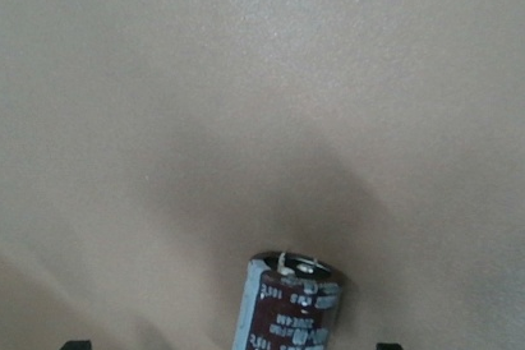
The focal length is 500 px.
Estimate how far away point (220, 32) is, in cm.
16.5
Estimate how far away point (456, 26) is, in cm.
15.2
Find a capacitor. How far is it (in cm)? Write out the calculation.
Pixel: (290, 303)
Edge pixels: (237, 330), (324, 347)
Size in the image = √((324 − 237)² + (347 − 330)²) = 89 px
True size ≈ 2.7 cm
Distance from the camera = focal length × true size / size in the image = 500 × 2.7 / 89 = 15.2 cm
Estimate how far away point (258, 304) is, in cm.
14.9
